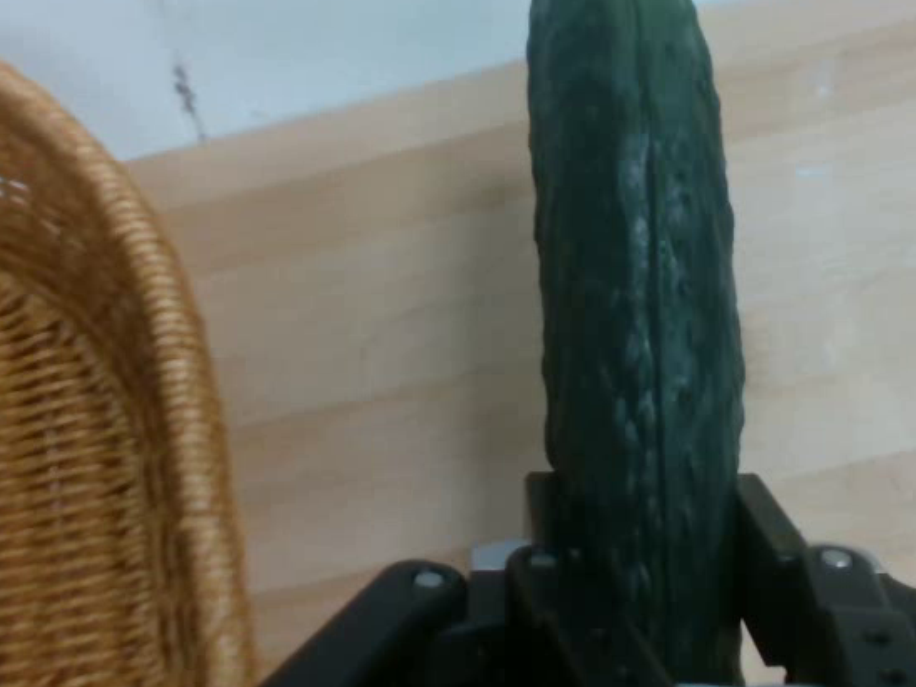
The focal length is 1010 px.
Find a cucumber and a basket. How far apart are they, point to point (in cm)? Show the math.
Cucumber: pixel (642, 371), depth ≈ 15.2 cm
Basket: pixel (94, 544), depth ≈ 28.3 cm
Offset across the image ≈ 14.1 cm
Depth offset = 28.3 - 15.2 = 13.1 cm
Straight-line distance = √(offset across the image² + depth offset²) = √(14.1² + 13.1²) = 19.2 cm
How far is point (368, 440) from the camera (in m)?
0.286
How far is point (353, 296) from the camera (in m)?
0.297
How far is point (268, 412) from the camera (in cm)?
29.2
